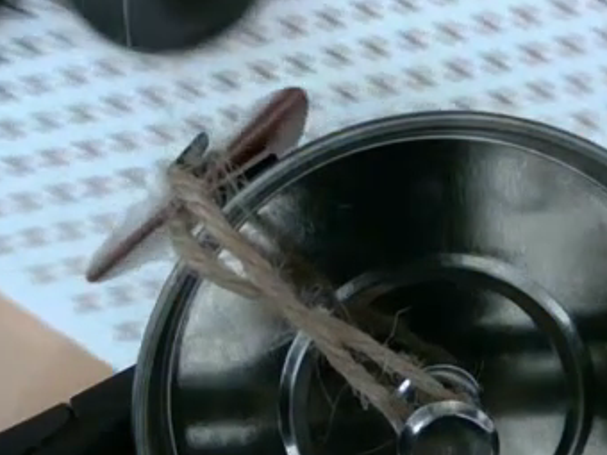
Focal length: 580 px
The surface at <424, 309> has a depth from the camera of 0.08 meters.
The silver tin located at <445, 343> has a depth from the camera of 0.08 meters.
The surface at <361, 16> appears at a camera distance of 0.18 meters.
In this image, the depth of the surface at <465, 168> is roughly 0.08 meters.
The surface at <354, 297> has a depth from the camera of 0.08 meters.
